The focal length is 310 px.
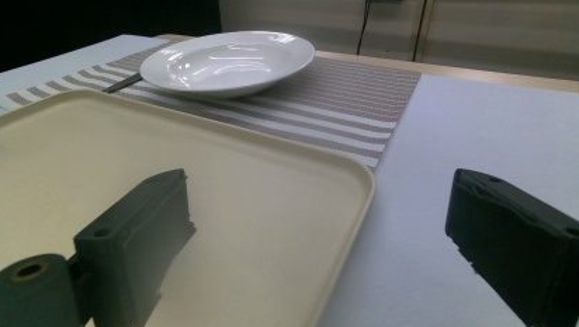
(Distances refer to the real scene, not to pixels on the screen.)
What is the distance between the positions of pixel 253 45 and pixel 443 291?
38.3 cm

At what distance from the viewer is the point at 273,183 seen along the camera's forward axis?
0.756 feet

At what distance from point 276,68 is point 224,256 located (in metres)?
0.281

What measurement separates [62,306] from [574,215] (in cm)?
27.3

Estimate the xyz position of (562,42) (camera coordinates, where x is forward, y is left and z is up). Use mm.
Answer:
(1065, -962, 425)

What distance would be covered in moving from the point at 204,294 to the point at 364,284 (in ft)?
0.290

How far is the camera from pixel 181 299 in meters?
0.163

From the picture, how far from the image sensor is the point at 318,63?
0.426 meters

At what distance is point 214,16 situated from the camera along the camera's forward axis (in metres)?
1.330

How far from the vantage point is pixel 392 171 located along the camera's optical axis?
0.243 meters

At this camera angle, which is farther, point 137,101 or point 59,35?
point 59,35

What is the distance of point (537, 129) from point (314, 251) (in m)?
0.253

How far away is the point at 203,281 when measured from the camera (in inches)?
6.75

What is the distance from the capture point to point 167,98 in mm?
361

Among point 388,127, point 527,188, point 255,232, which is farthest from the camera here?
point 388,127

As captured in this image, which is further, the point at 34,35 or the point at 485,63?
the point at 485,63

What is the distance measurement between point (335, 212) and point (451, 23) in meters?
1.293

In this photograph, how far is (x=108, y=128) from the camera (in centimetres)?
30.5

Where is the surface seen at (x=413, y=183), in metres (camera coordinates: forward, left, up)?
(0.232, -0.095, -0.015)

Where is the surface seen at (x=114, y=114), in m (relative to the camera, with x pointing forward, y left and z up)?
(0.327, 0.188, 0.053)

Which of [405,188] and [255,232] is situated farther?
[405,188]

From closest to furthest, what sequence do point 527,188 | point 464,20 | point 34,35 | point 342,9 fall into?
point 527,188 < point 34,35 < point 464,20 < point 342,9

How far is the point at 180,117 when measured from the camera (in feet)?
0.984
